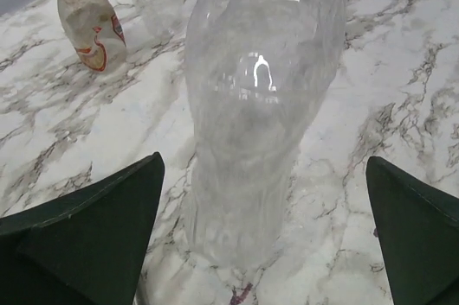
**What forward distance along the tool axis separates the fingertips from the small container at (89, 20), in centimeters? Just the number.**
25.2

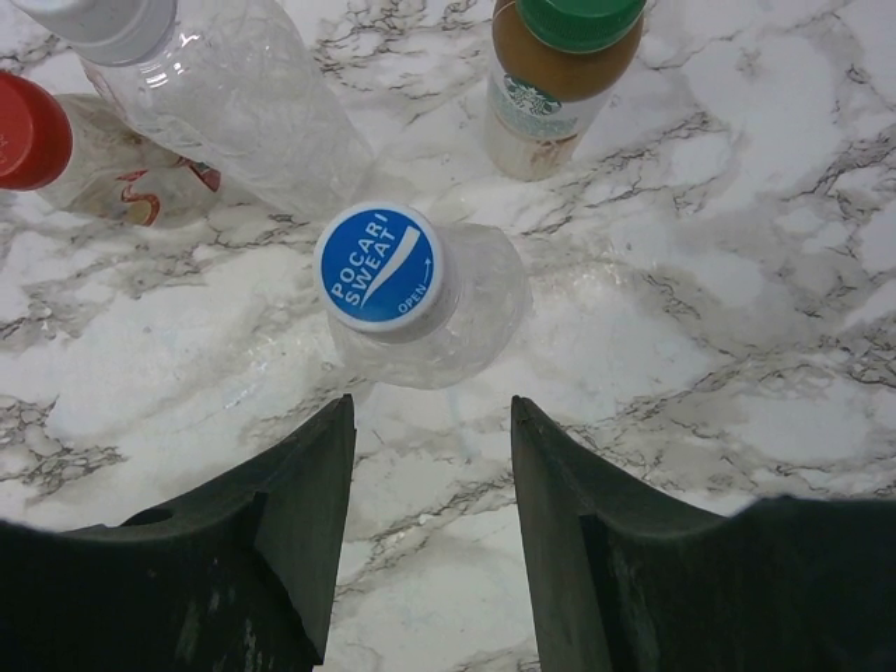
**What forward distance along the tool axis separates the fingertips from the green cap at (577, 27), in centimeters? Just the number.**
8.9

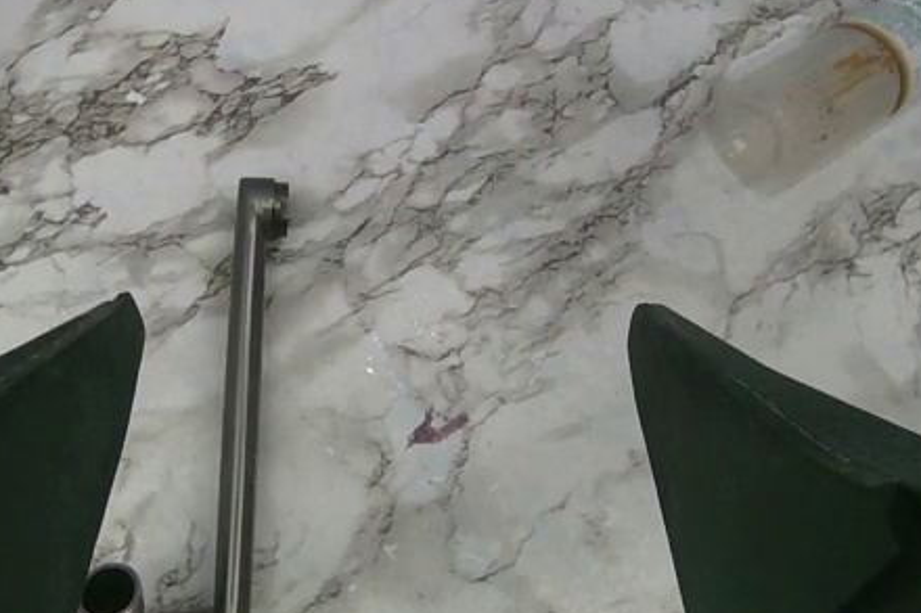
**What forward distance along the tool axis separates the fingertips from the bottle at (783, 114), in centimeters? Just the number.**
19.7

